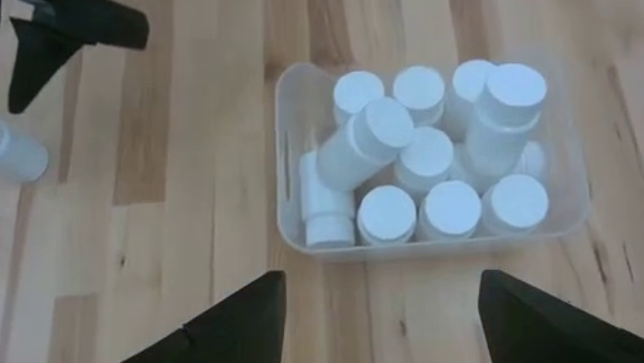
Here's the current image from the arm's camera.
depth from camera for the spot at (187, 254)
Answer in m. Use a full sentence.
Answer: As far as I can tell, the spot at (187, 254) is 0.381 meters from the camera.
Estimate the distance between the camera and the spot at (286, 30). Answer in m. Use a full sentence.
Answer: The spot at (286, 30) appears at a camera distance of 0.447 meters.
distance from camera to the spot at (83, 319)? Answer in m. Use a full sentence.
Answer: As far as I can tell, the spot at (83, 319) is 0.372 meters from the camera.
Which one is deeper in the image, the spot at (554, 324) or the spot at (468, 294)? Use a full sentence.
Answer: Looking at the spot at (468, 294) and the spot at (554, 324), the one further back is the spot at (468, 294).
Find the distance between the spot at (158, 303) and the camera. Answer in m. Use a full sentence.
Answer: In this image, the depth of the spot at (158, 303) is roughly 0.370 meters.
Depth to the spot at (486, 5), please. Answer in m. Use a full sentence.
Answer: In camera coordinates, the spot at (486, 5) has a depth of 0.432 meters.
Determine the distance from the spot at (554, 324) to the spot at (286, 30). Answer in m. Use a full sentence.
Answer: In the real scene, the spot at (554, 324) and the spot at (286, 30) are separated by 0.414 meters, point to point.
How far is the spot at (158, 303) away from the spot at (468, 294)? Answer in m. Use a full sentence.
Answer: The estimated distance from the spot at (468, 294) to the spot at (158, 303) is 0.242 meters.
